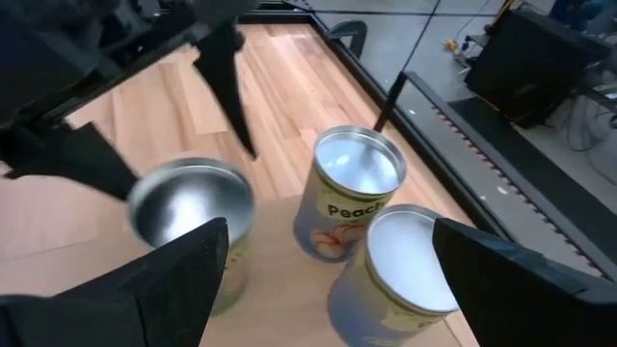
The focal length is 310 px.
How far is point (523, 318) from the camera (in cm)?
6.9
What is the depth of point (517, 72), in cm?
207.7
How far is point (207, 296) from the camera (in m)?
0.088
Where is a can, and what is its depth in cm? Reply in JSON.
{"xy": [357, 174], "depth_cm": 21.1}
